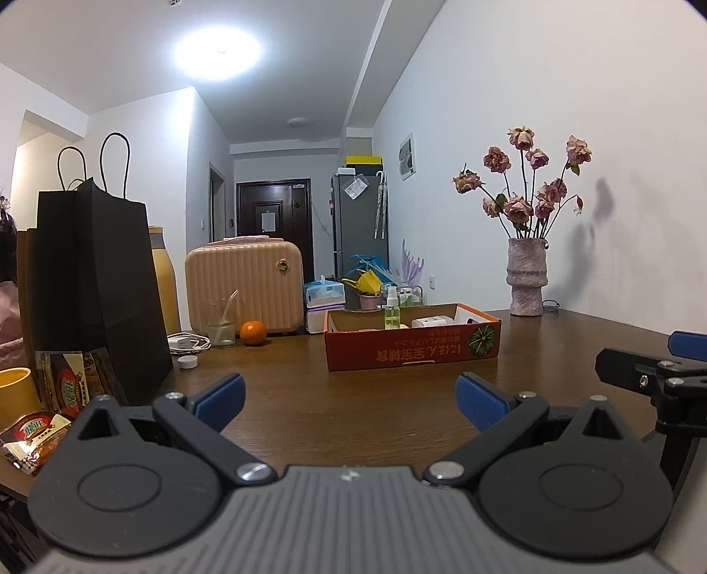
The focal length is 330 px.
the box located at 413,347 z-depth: 0.56 m
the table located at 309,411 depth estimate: 0.42 m
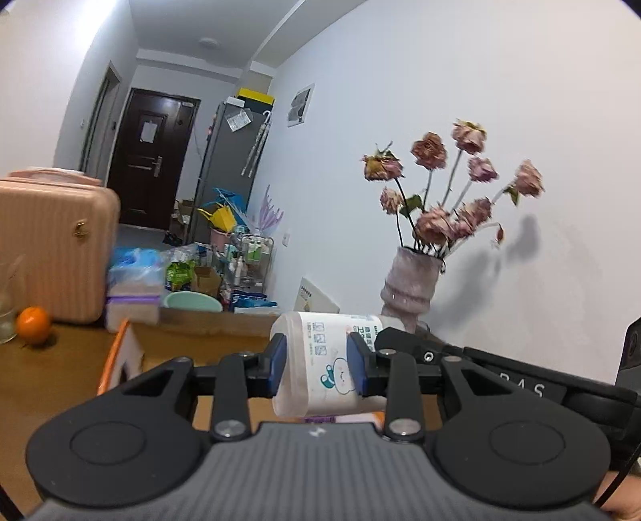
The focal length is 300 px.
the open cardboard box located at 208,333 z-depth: 0.43 m
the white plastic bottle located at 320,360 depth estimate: 0.14 m
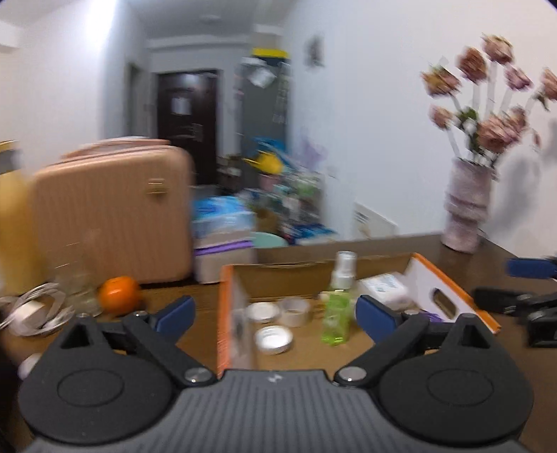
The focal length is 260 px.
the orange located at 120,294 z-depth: 0.34 m
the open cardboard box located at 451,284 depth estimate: 0.33 m
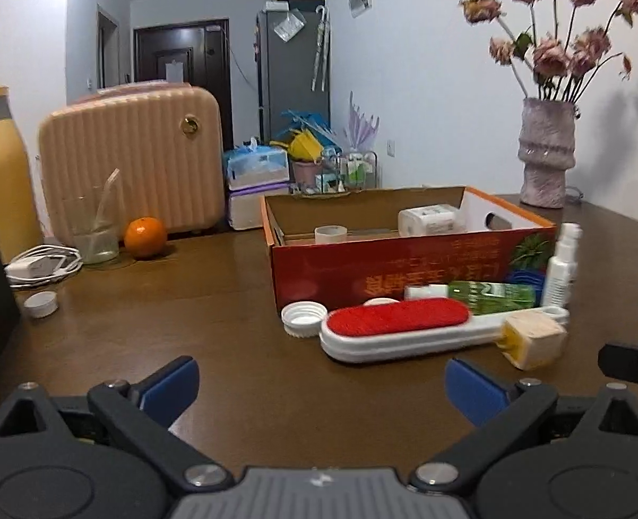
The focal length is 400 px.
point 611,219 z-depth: 0.70 m
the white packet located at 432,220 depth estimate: 0.54 m
